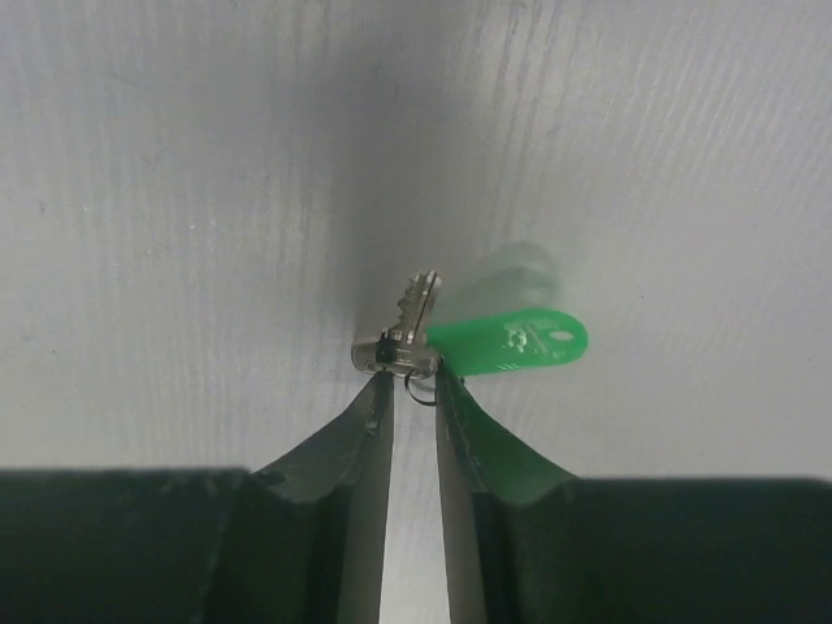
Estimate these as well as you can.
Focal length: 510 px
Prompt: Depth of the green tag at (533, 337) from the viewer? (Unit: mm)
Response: Roughly 132 mm from the viewpoint.

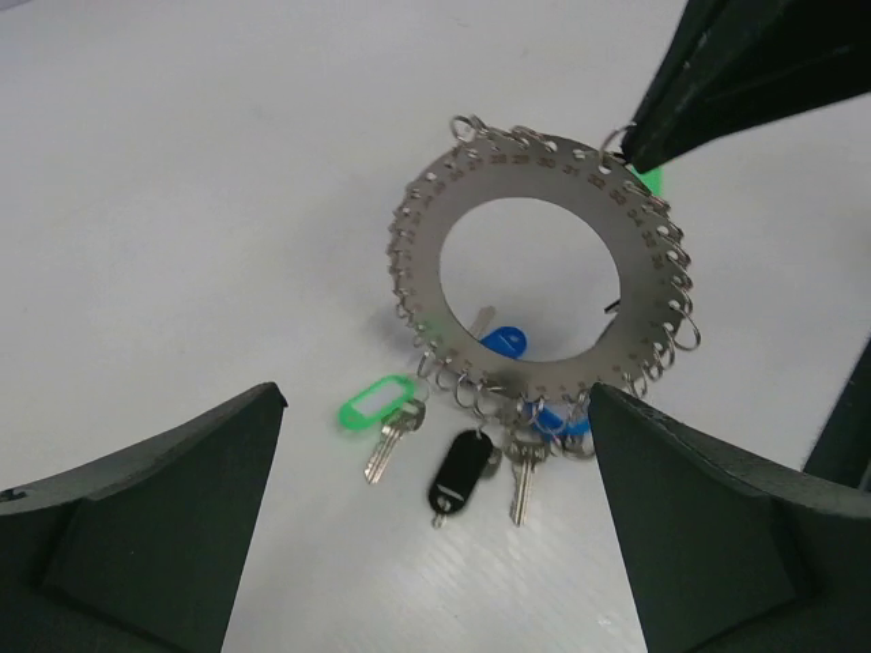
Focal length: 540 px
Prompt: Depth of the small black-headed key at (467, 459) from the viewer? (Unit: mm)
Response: Roughly 275 mm from the viewpoint.

